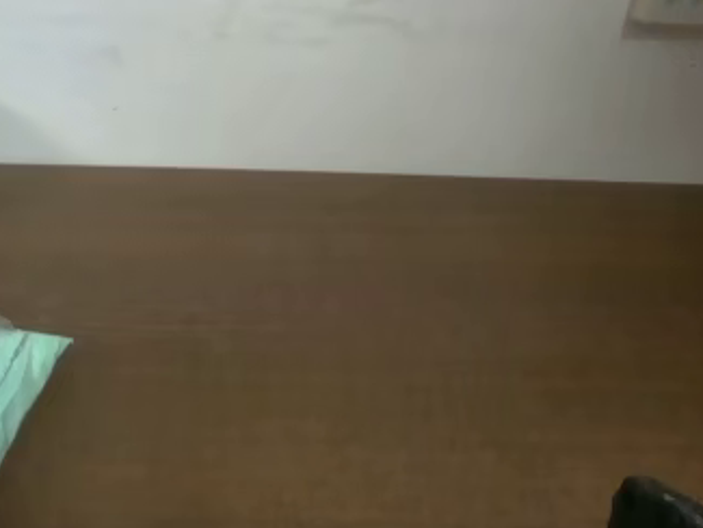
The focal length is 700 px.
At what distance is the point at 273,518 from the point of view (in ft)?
0.984

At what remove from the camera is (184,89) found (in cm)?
58.1

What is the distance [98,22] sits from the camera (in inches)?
21.34

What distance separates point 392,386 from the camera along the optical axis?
1.277 ft

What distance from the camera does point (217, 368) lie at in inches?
15.02

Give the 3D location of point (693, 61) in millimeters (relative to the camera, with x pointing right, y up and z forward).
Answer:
(285, 171, 640)

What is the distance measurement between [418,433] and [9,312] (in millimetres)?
248

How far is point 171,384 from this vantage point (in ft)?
1.199

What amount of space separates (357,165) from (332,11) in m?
0.138

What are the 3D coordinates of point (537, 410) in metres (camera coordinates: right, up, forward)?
(0.096, -0.077, 0.388)

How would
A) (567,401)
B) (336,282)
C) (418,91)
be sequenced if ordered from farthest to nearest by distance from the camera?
(418,91) > (336,282) > (567,401)

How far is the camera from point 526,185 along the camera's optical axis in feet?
2.176

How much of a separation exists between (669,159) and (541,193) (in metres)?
0.129

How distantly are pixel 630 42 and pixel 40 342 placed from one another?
1.736 feet

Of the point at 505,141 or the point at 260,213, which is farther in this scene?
the point at 505,141

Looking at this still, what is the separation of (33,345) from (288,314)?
0.158 metres

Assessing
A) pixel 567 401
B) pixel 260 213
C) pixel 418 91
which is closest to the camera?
pixel 567 401

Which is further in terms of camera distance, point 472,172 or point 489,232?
point 472,172

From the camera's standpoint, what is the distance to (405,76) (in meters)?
0.607

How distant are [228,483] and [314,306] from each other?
157 mm

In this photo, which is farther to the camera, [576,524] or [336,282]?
[336,282]

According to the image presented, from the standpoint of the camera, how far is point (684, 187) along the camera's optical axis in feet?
2.290

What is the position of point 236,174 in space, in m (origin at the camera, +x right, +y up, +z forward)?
(-0.102, 0.080, 0.616)
